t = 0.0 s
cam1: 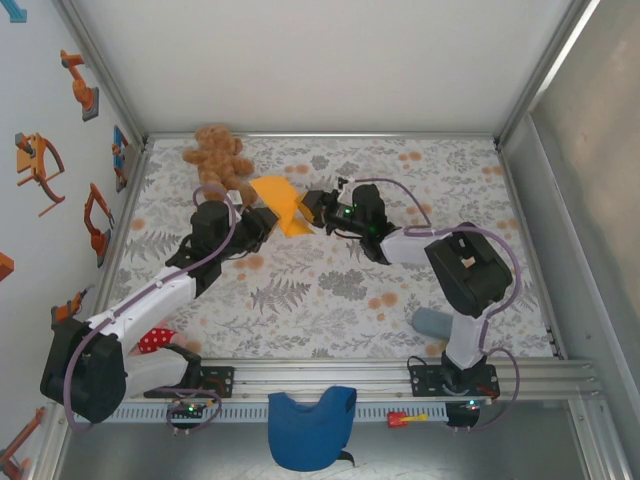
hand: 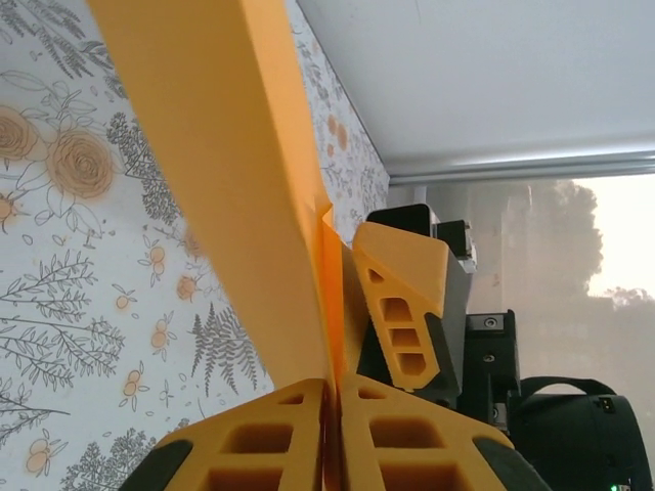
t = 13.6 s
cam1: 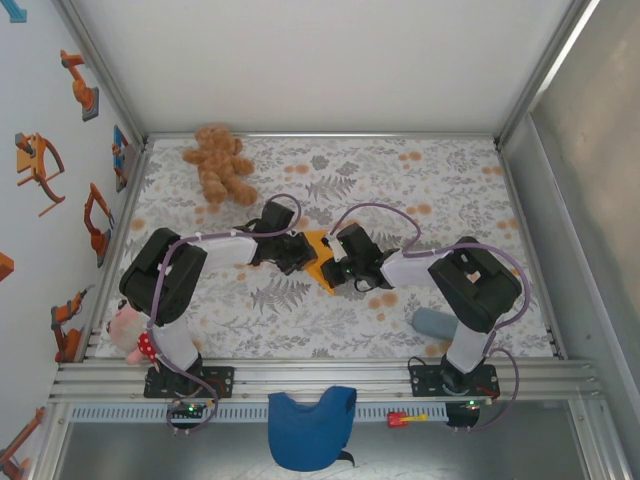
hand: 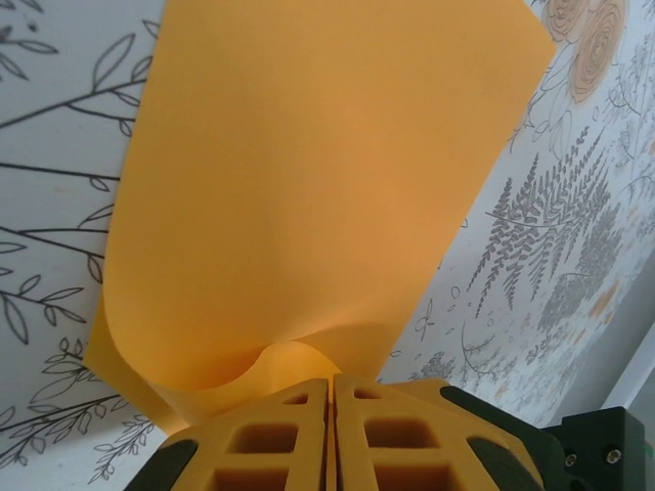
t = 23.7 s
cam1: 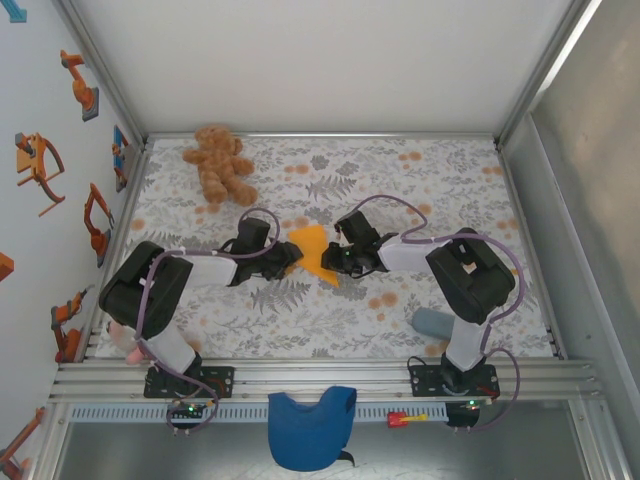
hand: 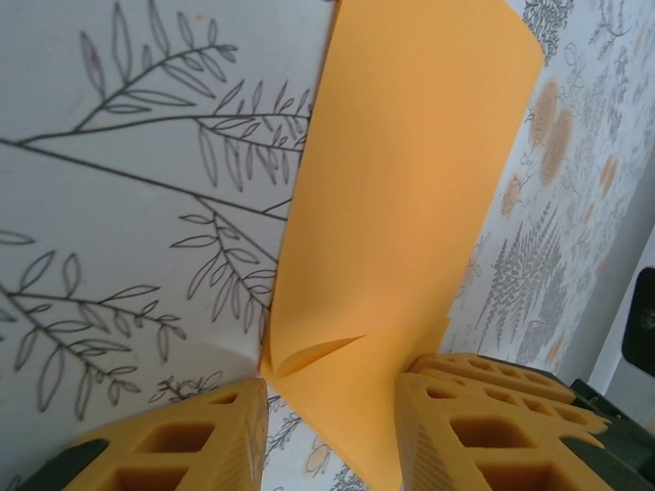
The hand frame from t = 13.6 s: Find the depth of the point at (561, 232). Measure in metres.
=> ~0.222 m.
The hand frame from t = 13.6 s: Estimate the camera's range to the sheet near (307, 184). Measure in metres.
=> ~0.087 m.
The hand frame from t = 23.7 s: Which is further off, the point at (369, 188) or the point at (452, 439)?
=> The point at (369, 188).
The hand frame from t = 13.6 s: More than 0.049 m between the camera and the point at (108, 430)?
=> Yes.
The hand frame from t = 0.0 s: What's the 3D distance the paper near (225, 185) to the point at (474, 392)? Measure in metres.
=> ~0.134 m.
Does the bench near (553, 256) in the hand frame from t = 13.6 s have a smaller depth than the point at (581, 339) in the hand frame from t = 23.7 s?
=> Yes.
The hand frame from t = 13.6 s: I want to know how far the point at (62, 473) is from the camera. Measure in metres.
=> ~0.079 m.
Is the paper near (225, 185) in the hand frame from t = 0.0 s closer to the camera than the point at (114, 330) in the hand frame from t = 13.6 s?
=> No.
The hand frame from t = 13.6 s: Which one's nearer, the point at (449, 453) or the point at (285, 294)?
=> The point at (449, 453).
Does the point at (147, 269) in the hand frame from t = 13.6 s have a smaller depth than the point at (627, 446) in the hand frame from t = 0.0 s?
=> Yes.
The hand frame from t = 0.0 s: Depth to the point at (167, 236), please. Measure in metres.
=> ~0.296 m.
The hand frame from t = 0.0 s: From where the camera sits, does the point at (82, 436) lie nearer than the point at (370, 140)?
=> Yes.
